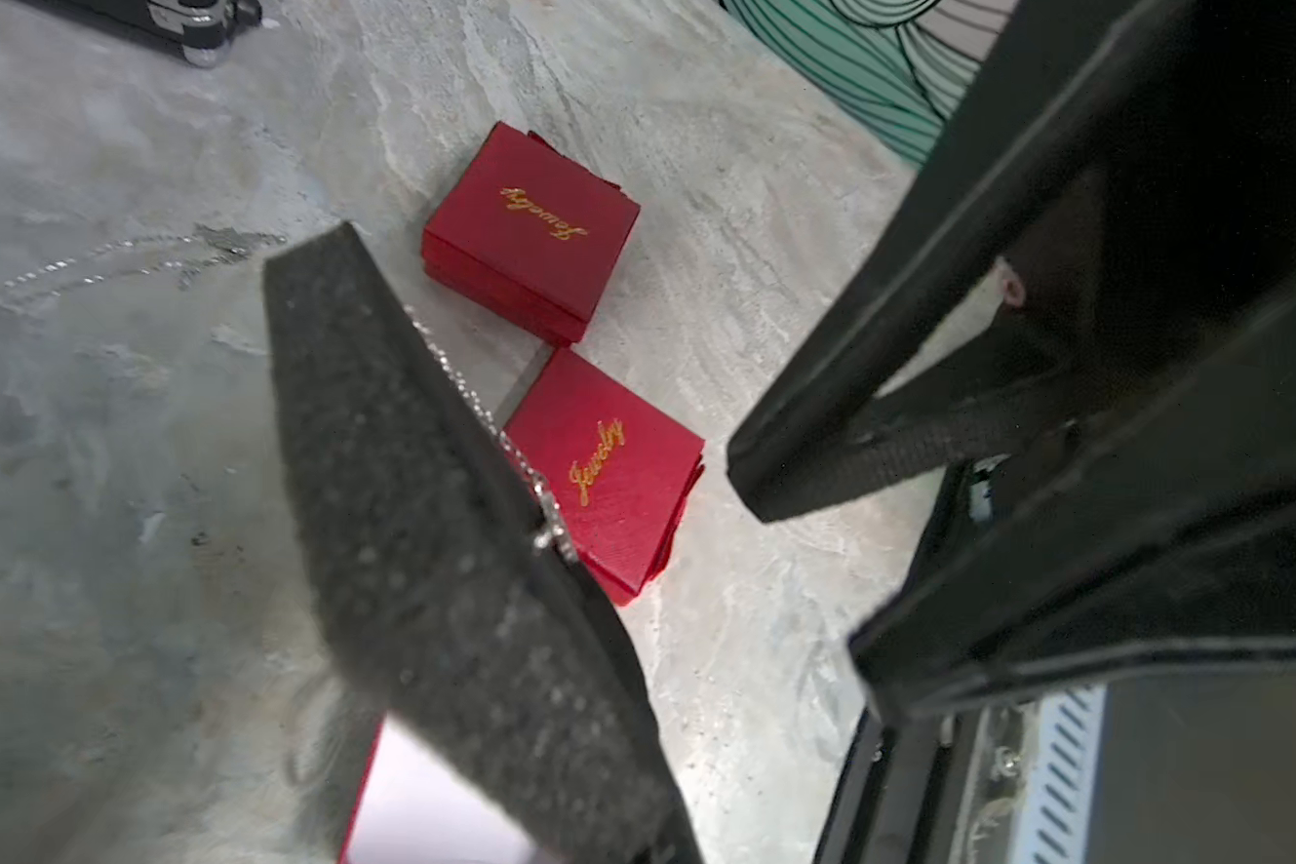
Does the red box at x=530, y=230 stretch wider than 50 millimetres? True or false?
True.

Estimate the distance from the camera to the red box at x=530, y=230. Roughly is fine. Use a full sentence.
The distance from the camera to the red box at x=530, y=230 comes out to 318 millimetres.

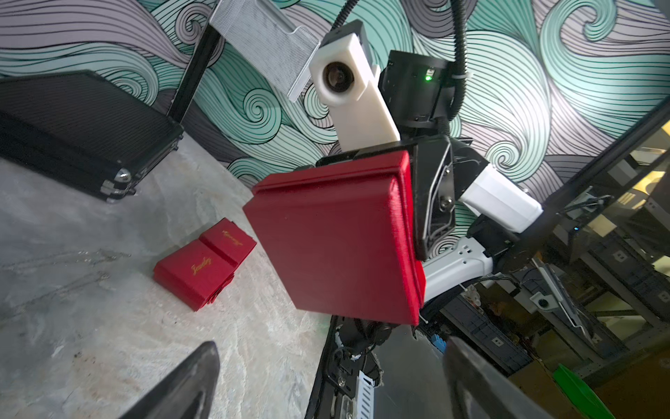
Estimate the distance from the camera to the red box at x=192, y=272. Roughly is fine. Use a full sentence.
The distance from the camera to the red box at x=192, y=272 comes out to 354 millimetres.

